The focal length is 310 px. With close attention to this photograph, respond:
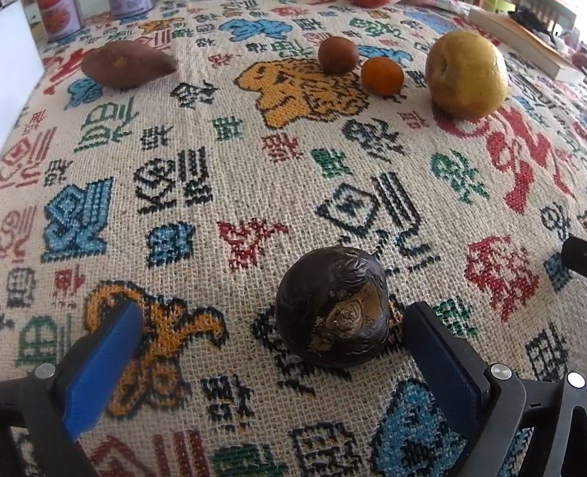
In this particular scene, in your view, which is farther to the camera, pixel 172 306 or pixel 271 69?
pixel 271 69

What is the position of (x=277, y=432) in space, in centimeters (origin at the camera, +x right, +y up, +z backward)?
(-0.4, -6.5, -9.0)

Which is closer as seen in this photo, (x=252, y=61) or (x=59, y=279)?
(x=59, y=279)

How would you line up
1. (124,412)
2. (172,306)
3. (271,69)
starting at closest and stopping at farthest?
(124,412), (172,306), (271,69)

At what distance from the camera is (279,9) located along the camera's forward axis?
1.012 feet

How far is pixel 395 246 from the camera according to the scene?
13.3 cm

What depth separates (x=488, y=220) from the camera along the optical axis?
5.67 inches

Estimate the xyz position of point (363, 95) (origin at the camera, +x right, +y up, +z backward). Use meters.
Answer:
(0.050, 0.098, -0.198)

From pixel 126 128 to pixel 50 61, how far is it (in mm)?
240

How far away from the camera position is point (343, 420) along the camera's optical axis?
0.093 metres

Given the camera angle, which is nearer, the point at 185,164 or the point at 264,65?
the point at 185,164

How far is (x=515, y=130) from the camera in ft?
0.645

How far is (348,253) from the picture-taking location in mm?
95

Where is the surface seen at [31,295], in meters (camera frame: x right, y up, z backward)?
(-0.121, -0.030, -0.107)

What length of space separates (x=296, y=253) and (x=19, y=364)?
0.135 m

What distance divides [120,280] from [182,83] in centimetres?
15.4

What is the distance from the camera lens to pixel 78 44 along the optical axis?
0.879 ft

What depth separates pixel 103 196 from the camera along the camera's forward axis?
0.139 meters

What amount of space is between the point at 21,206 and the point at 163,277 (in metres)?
0.114

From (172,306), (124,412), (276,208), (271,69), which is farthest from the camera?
(271,69)

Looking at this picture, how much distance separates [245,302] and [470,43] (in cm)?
19.9

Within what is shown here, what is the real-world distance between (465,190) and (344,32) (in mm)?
218

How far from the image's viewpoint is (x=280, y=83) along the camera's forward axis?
20.0 centimetres
